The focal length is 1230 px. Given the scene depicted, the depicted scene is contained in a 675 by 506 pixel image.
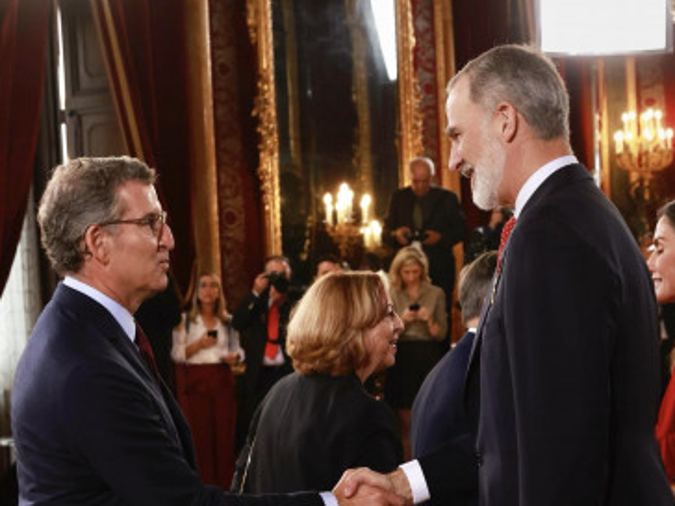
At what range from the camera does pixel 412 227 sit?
29.1 ft

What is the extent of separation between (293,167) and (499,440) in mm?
7255

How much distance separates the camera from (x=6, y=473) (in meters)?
7.48

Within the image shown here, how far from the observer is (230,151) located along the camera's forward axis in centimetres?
883

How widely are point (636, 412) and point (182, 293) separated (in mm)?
6524

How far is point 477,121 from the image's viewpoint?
2.09 m

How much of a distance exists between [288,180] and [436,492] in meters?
6.48

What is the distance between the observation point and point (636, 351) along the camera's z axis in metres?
1.95

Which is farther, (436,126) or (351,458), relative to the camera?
(436,126)

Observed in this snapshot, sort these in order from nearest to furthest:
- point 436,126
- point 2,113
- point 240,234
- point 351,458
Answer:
point 351,458 < point 2,113 < point 240,234 < point 436,126

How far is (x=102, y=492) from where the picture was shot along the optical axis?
2191 mm

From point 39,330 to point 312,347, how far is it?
790mm

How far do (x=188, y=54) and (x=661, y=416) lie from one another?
640cm

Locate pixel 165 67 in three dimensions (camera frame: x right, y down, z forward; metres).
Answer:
(-1.16, -1.25, 8.41)

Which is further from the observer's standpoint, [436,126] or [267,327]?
[436,126]

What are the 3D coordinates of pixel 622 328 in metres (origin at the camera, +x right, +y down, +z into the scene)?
(0.45, 0.12, 1.93)

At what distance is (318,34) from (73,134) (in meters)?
2.05

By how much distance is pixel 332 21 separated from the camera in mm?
9660

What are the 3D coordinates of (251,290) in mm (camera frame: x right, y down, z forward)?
(-603, 261, 8666)

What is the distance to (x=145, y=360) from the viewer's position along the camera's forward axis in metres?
2.40

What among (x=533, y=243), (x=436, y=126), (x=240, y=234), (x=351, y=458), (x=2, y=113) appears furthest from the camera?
(x=436, y=126)

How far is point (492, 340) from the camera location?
78.4 inches
